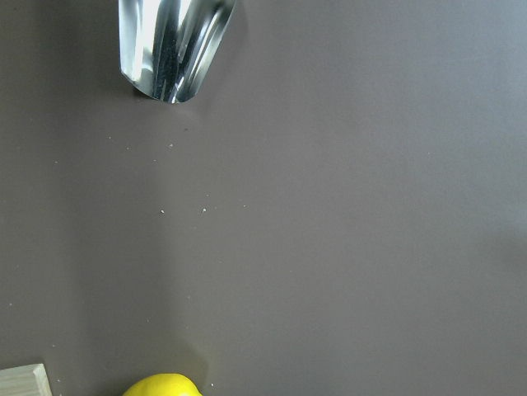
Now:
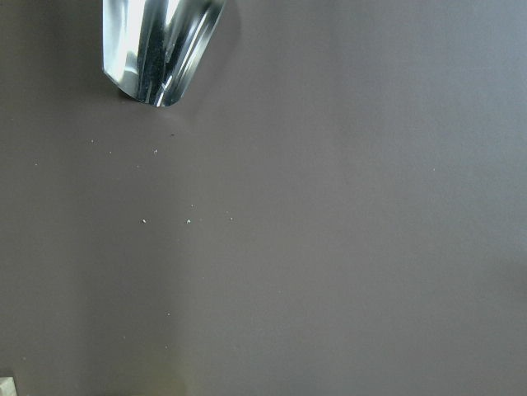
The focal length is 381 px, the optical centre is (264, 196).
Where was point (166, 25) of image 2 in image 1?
[179, 26]
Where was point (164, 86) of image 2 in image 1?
[177, 85]
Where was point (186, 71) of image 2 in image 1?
[199, 69]
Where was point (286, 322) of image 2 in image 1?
[298, 298]
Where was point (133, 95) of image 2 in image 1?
[149, 93]
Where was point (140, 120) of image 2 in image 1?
[155, 117]
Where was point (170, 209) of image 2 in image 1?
[186, 199]
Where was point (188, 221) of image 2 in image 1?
[204, 210]
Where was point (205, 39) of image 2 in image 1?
[217, 38]
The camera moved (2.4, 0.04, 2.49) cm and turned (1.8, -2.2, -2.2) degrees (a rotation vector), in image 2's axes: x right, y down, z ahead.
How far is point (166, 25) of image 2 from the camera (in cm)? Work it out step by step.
Same point in image 1: (179, 26)
Lens distortion: small
Without the rotation = (179, 26) rotated by (-1.8, 2.2, 2.2) degrees = (201, 39)
Parallax in x = 201 - 166 = 35 px
Pixels from centre = 201 - 264 = -63 px
Depth = (focal length * move right - pixels from centre * move ahead) / parallax = (381 * 2.4 - (-63) * 2.49) / 35 = (914.4 - (-156.87)) / 35 = 1071.27 / 35 = 30.6 cm
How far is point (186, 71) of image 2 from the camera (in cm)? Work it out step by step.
Same point in image 1: (199, 69)
Lens distortion: small
Without the rotation = (199, 69) rotated by (-1.8, 2.2, 2.2) degrees = (219, 81)
Parallax in x = 219 - 186 = 33 px
Pixels from centre = 219 - 264 = -45 px
Depth = (focal length * move right - pixels from centre * move ahead) / parallax = (381 * 2.4 - (-45) * 2.49) / 33 = (914.4 - (-112.05)) / 33 = 1026.45 / 33 = 31.1 cm
